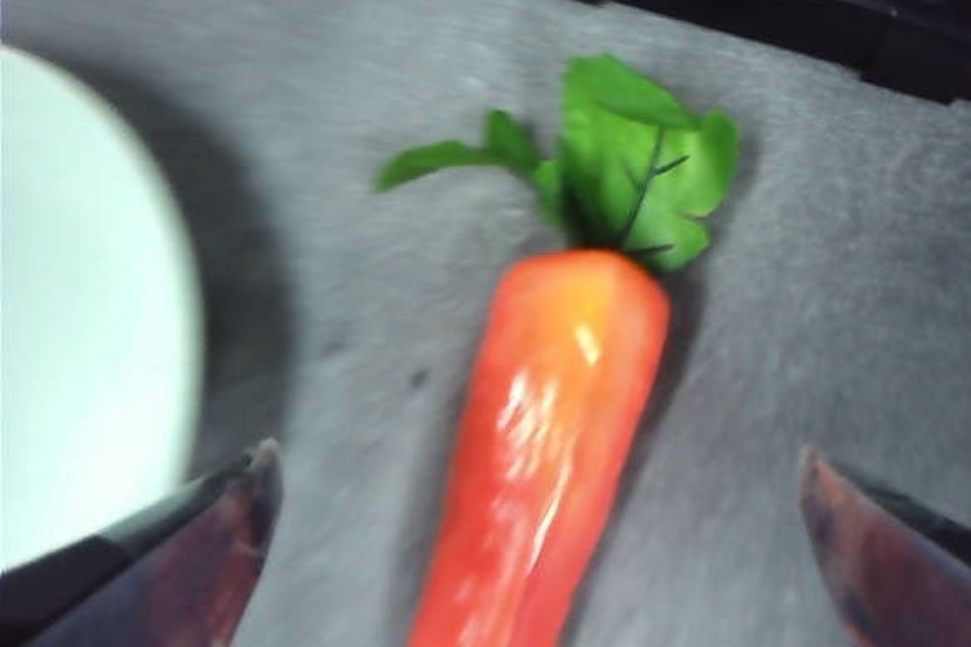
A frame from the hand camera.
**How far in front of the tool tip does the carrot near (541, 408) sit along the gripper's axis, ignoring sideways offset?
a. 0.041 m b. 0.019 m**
b

